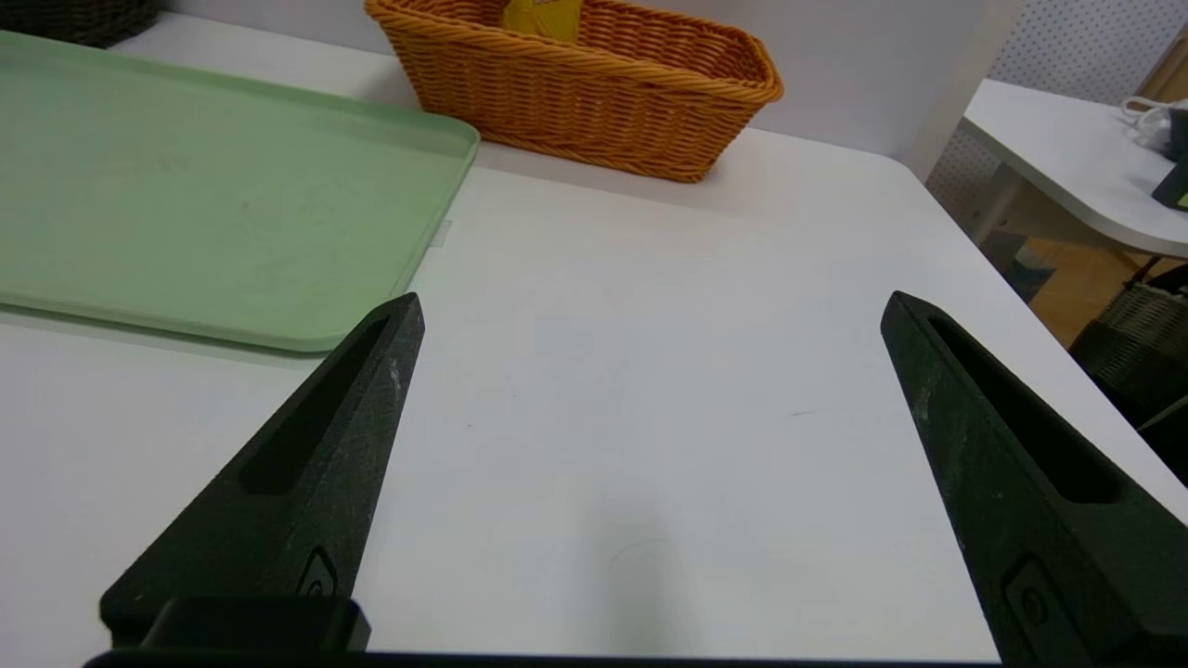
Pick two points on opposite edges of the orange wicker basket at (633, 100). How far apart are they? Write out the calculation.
Physical size: about 25.2 cm
Opposite edges: (387, 35), (754, 114)
Apparent size = sqrt((754 - 387)^2 + (114 - 35)^2) = 375 px
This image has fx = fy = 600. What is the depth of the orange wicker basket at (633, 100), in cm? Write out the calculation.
Distance = focal length * physical size / apparent size = 600 * 25.2 / 375 = 40.3 cm
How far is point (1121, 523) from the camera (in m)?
0.07
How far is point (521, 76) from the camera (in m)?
0.41
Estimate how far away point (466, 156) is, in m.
0.43
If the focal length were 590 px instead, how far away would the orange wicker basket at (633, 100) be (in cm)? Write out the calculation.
Distance = focal length * physical size / apparent size = 590 * 25.2 / 375 = 39.6 cm
